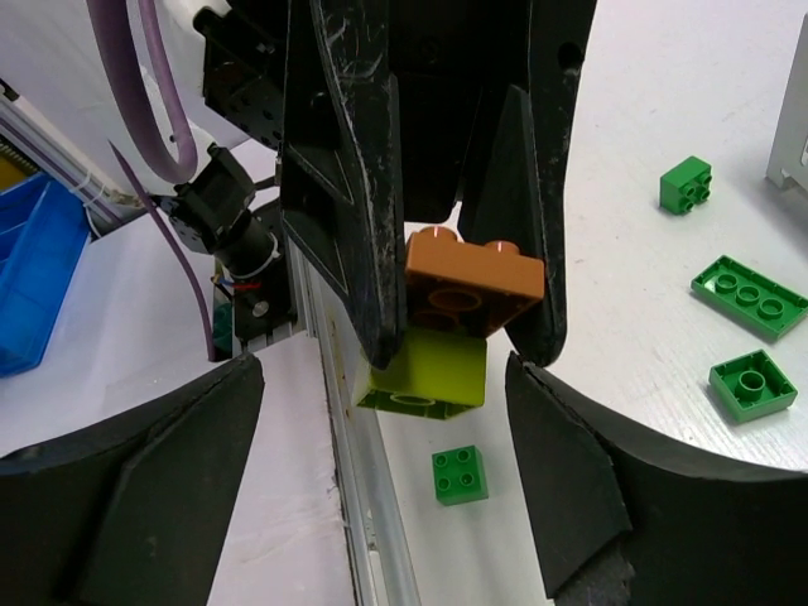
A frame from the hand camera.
Would the orange-brown brick at pixel 470,289 have to move leftward in the image to sit directly above or below the square green brick at pixel 750,385? no
If the square green brick at pixel 750,385 should be pushed toward the orange-brown brick at pixel 470,289, do the fingers go on its right or left side in the camera image? right
Pulled directly away from the camera, would the small green brick at pixel 458,470 lead the way ahead of the orange-brown brick at pixel 470,289? yes
If a level laser beam moves upward across the image from its bottom, which of the orange-brown brick at pixel 470,289 or the square green brick at pixel 750,385 does it cross first? the square green brick
